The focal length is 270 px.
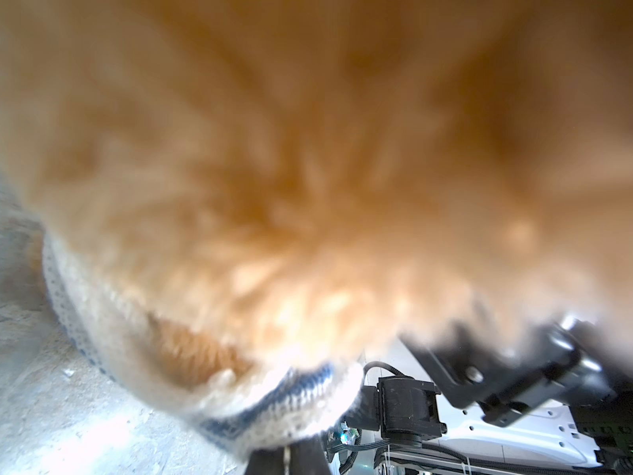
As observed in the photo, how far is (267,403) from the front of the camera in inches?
2.61

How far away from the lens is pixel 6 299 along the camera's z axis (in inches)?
3.44

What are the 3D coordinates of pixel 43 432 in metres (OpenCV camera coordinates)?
(-0.111, 0.074, 0.091)

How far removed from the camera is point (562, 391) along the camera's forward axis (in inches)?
5.60

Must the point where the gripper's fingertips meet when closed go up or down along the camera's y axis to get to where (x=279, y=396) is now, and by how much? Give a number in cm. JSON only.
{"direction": "up", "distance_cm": 1.7}

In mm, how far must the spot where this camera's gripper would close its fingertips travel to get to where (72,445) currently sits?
99

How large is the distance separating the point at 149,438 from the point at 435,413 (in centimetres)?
40.9

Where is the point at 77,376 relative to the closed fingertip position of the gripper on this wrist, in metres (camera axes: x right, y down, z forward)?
(-0.097, 0.002, 0.015)

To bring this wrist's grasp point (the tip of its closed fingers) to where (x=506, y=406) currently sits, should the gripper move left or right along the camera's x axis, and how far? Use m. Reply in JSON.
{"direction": "right", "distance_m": 0.114}

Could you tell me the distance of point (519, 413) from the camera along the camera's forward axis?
0.499 ft

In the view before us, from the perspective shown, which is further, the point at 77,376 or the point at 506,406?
the point at 506,406

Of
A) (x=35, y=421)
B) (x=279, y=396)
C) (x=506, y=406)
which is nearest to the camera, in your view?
(x=279, y=396)

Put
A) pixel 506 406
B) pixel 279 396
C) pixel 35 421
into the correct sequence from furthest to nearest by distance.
1. pixel 506 406
2. pixel 35 421
3. pixel 279 396

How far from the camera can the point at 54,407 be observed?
0.10 metres

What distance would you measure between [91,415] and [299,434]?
11.3 cm

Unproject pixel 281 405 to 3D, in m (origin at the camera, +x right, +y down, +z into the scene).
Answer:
(-0.010, 0.041, 0.067)

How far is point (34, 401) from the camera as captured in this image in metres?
0.09

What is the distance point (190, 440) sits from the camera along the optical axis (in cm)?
15.8

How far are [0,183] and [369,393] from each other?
484mm

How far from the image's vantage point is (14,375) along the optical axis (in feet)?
0.28

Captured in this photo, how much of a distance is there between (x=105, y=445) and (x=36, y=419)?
35 mm

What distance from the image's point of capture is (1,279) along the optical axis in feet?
0.28

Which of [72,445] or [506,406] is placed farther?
[506,406]

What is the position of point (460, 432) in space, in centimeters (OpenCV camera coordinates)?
(21.8, 28.0, 41.7)

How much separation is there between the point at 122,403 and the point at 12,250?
0.08m

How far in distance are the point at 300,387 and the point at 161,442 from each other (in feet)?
0.44

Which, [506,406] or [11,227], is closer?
[11,227]
